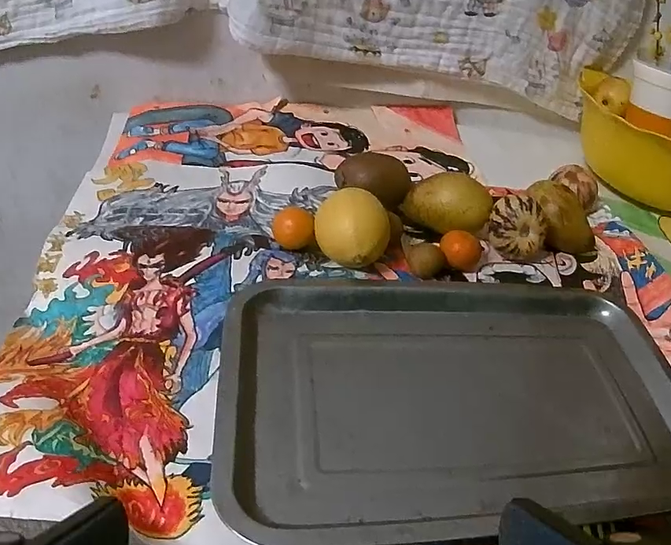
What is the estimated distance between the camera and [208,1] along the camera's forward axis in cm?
57.4

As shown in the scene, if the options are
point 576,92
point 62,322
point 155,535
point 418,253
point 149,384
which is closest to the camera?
point 155,535

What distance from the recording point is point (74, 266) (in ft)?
1.308

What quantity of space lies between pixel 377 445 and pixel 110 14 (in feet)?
1.692

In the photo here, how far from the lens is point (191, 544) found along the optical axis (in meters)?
0.257

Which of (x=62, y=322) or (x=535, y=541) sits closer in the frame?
(x=535, y=541)

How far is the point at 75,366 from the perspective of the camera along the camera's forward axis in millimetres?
344

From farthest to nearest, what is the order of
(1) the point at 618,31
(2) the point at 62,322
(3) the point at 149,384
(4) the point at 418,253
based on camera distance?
(1) the point at 618,31, (4) the point at 418,253, (2) the point at 62,322, (3) the point at 149,384

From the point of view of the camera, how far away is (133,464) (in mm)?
292

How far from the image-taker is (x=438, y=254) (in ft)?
1.441

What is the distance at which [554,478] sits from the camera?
0.981 ft

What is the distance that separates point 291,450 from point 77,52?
1.772 feet

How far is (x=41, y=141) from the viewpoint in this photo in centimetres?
66.2

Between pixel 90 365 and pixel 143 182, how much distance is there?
212 millimetres

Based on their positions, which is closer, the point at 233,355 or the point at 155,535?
the point at 155,535

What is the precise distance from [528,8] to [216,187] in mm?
391

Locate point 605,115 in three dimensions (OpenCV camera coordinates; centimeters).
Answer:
(27.4, -16.9, 54.0)

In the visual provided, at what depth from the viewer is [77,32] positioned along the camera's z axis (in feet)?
1.854

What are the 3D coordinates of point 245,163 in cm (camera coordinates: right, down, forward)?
(-8.6, -10.7, 55.9)

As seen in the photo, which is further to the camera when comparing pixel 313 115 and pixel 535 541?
pixel 313 115

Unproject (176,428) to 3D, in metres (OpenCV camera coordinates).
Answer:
(-0.091, 0.087, 0.315)

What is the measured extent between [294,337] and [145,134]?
332 mm

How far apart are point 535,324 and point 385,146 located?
11.34 inches
